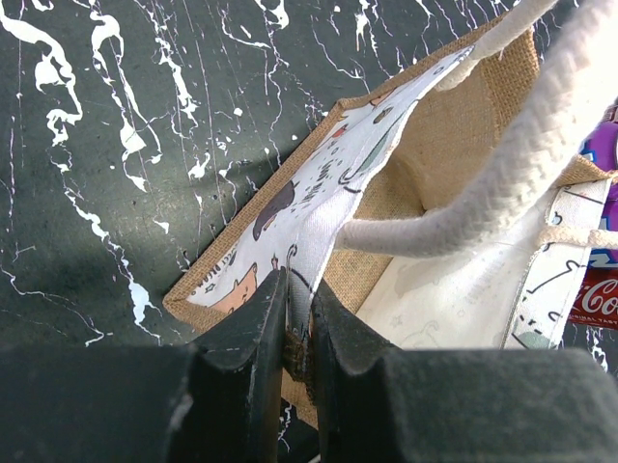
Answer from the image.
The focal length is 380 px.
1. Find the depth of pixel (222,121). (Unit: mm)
Its depth is about 282 millimetres.
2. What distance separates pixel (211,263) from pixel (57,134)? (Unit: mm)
Just about 128 millimetres.
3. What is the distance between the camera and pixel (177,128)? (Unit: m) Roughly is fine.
0.27 metres or so.
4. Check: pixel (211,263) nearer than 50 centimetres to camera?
Yes
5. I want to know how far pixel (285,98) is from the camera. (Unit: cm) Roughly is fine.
The camera is 30 centimetres from pixel (285,98).
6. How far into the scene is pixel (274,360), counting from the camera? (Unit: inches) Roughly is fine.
About 4 inches.
